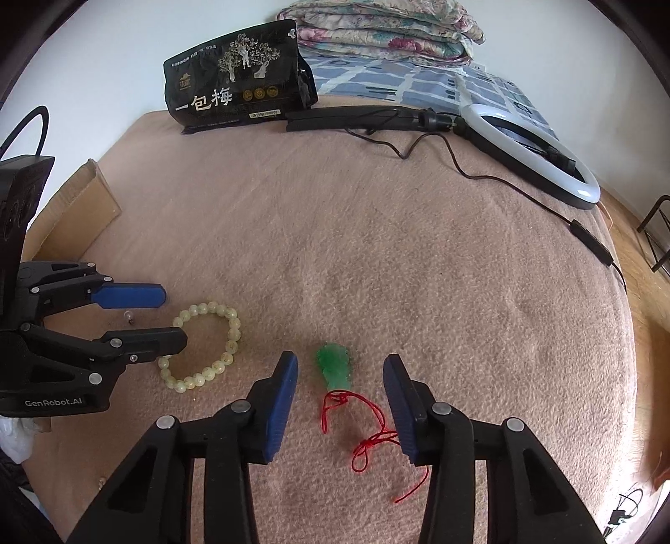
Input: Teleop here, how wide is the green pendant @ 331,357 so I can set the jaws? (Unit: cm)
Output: 1.6 cm
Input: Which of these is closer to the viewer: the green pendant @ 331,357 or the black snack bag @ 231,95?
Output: the green pendant
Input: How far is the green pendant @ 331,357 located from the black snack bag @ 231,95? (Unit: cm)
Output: 36.9 cm
